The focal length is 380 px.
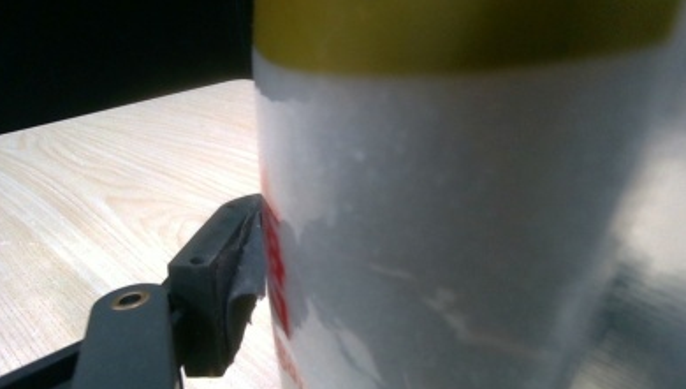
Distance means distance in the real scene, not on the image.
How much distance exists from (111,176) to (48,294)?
6.69 inches

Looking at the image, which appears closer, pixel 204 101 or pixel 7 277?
pixel 7 277

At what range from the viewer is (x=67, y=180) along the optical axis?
1.180ft

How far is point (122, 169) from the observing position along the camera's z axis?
0.372m

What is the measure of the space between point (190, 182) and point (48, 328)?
0.538 ft

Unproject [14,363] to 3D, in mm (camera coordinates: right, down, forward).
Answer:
(-148, 76, 173)

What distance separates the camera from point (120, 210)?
0.300 metres

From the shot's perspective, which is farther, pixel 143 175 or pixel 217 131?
pixel 217 131

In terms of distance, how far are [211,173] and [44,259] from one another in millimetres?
138

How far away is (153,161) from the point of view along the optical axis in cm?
38.7

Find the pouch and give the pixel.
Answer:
[467, 247]

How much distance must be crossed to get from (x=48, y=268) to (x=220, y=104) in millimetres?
369

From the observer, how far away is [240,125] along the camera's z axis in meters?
0.465

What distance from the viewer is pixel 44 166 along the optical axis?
398 millimetres

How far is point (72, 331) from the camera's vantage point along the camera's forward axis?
18.8 cm

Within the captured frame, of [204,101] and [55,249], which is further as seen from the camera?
[204,101]

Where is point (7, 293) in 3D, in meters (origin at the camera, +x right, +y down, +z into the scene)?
(-0.192, 0.056, 0.220)

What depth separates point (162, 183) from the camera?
33.8 cm
